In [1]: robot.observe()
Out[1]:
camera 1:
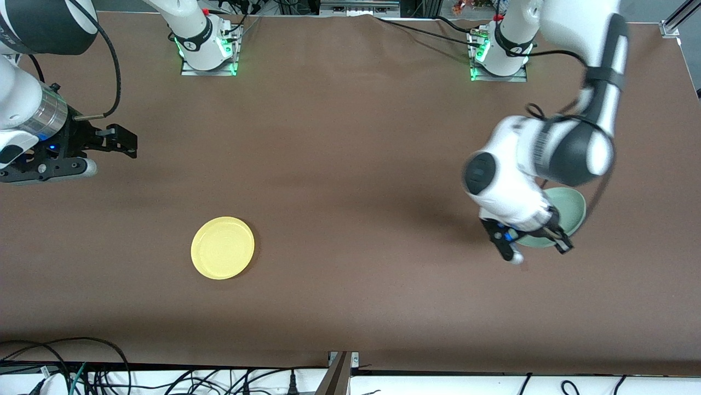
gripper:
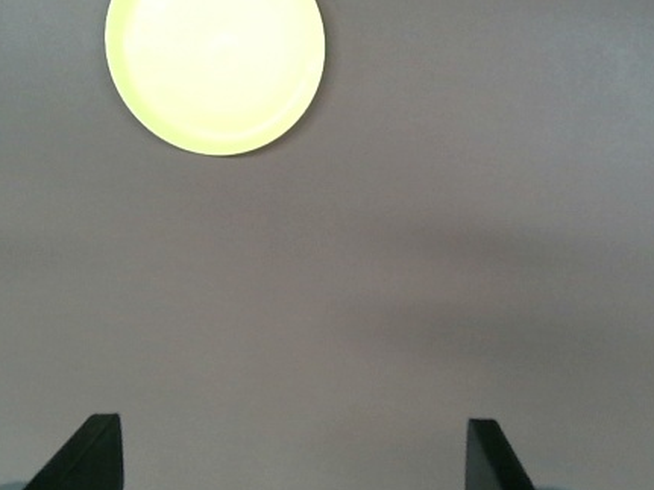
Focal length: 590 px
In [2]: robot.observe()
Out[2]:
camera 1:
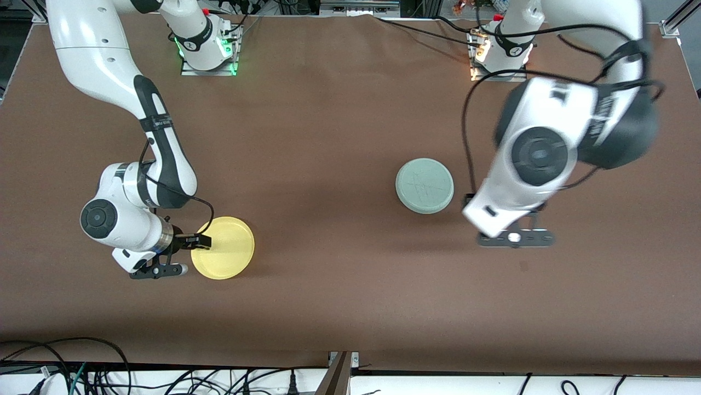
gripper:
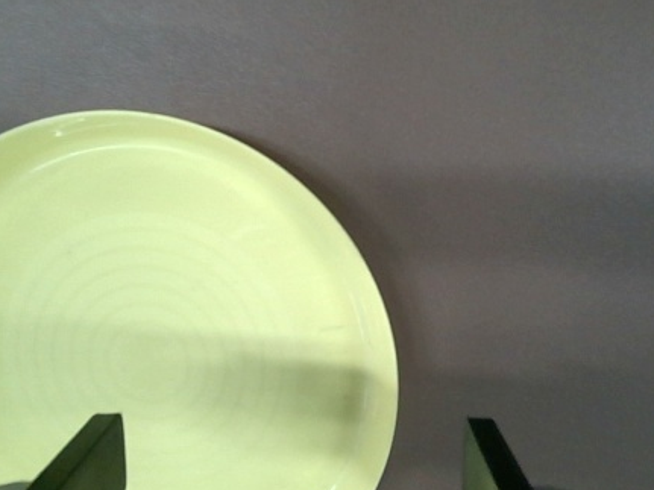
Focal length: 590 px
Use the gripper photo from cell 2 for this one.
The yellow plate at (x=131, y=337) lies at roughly 21.5 cm from the camera.
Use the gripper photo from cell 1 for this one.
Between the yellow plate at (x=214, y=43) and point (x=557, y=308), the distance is 41.3 cm.
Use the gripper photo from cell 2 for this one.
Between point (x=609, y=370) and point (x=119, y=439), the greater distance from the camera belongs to point (x=609, y=370).
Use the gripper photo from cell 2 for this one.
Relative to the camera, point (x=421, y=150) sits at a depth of 19.9 cm.
